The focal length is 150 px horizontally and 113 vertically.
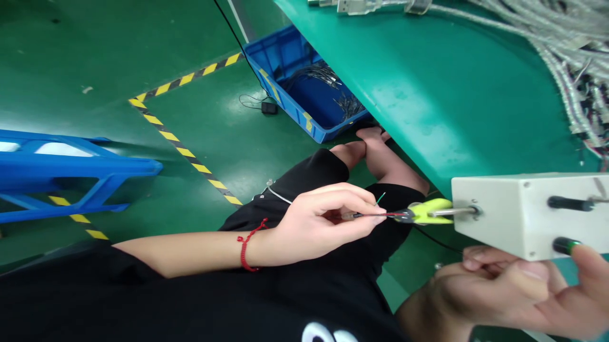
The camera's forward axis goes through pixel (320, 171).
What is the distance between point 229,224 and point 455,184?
386mm

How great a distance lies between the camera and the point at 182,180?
0.87 metres

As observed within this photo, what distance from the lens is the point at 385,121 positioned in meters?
0.18

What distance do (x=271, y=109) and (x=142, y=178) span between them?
90.6 centimetres

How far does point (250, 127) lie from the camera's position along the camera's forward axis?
87.3 cm

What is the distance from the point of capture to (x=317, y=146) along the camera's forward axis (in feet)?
3.04

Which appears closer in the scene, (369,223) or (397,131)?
(369,223)

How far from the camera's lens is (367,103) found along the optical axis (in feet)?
0.58

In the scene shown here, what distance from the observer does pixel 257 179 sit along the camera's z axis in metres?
0.90

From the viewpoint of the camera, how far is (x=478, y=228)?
158 mm

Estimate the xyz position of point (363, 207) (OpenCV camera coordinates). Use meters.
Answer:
(0.041, 0.045, 0.141)

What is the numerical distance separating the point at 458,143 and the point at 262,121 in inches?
36.14

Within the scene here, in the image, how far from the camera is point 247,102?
2.800 ft

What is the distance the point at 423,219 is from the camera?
0.15 meters

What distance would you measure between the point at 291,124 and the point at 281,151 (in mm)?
221

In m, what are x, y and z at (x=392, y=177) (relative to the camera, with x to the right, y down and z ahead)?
(0.241, 0.031, 0.497)

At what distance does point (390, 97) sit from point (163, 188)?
123.1 cm

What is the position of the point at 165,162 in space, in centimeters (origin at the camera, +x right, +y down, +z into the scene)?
(-87.9, -6.1, 85.1)

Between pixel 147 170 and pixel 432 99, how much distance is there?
130.8 centimetres
